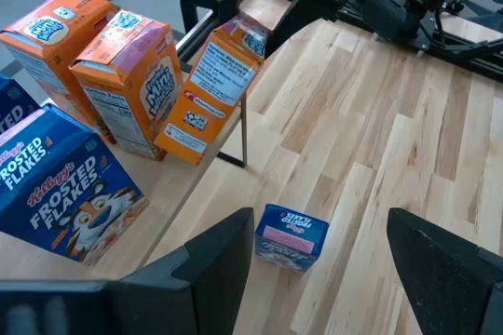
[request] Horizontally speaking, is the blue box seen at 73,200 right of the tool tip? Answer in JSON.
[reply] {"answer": false}
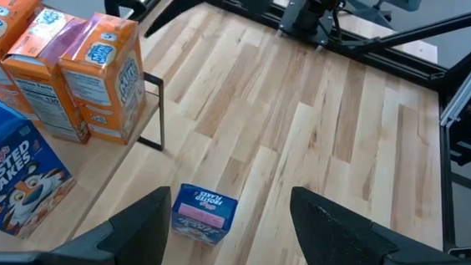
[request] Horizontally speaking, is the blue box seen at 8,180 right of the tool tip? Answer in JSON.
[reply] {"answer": false}
